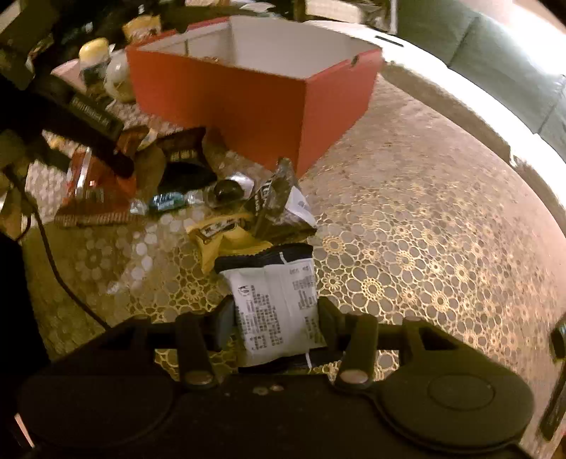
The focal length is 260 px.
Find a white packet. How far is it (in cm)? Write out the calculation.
Pixel: (275, 311)
Edge pixels: (236, 311), (317, 295)
Apparent size = √((317 − 236)² + (311 − 295)²) = 83 px
Actual size ≈ 4.1 cm
Distance = focal length × actual size ÷ apparent size = 260 × 4.1 ÷ 83 = 12.8 cm
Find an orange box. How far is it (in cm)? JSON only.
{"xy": [247, 102], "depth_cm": 20.1}
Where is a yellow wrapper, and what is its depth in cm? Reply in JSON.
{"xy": [226, 240], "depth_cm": 17.6}
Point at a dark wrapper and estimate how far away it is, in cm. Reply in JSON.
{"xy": [279, 204], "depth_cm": 18.3}
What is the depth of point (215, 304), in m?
0.180
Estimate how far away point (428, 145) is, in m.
0.321
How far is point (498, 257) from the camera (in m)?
0.222
